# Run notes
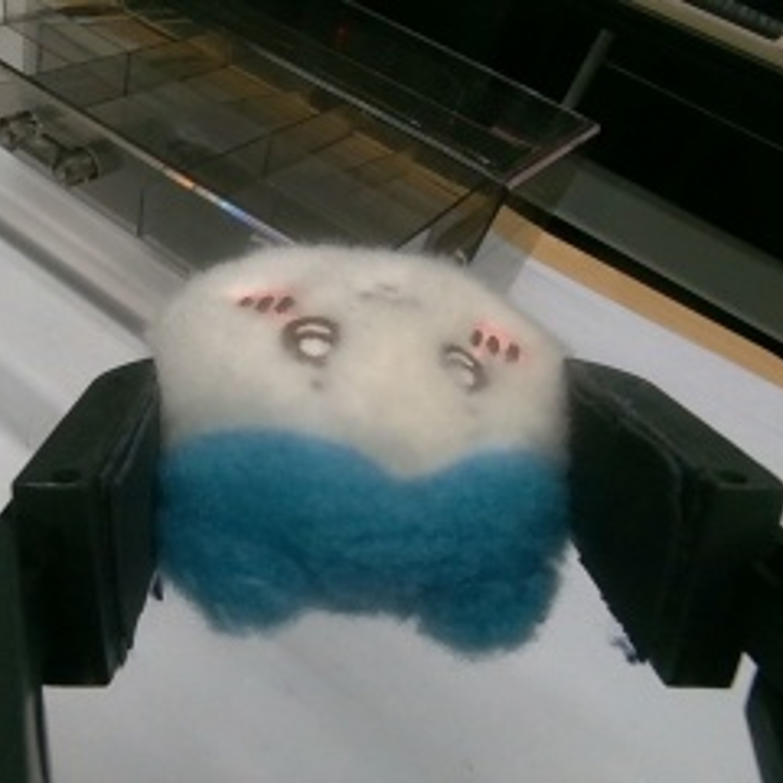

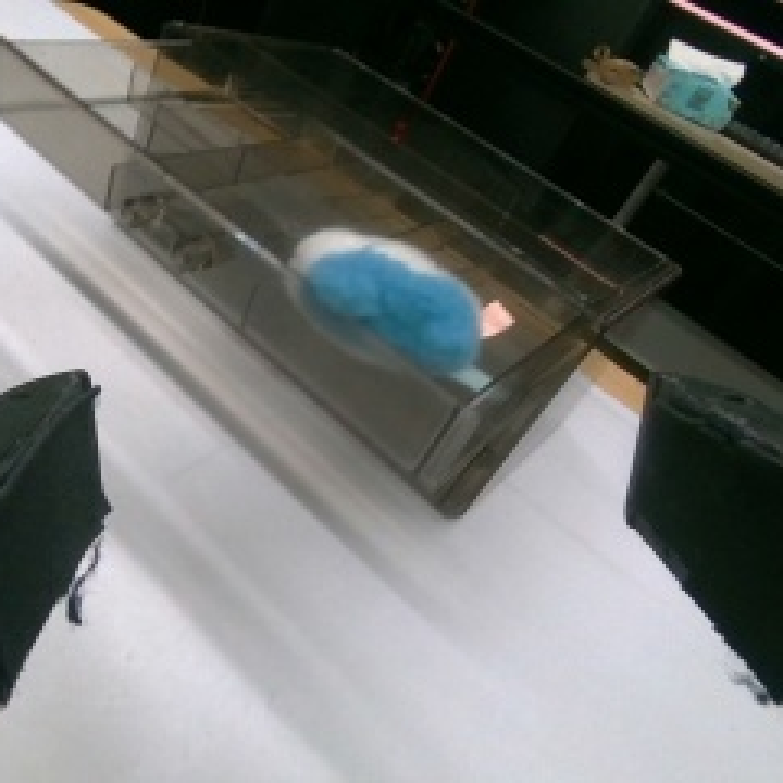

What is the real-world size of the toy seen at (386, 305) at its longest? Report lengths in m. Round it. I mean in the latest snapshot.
0.06 m.

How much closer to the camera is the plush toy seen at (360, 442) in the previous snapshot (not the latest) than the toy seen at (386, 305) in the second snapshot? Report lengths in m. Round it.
0.12 m.

